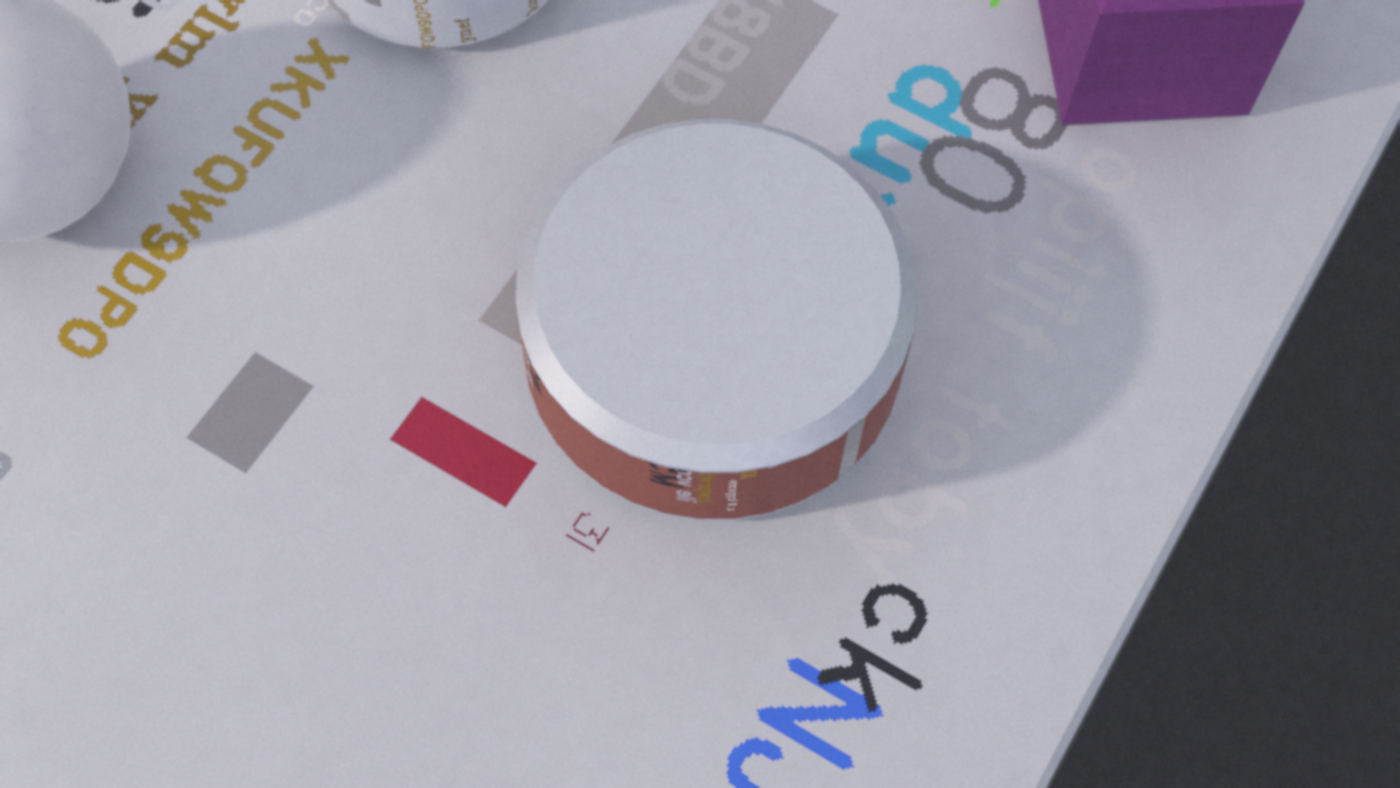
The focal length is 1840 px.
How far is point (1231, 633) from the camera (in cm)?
112.0
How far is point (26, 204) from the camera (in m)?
0.394
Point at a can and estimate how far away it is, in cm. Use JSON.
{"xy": [715, 317], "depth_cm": 38.2}
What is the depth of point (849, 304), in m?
0.384
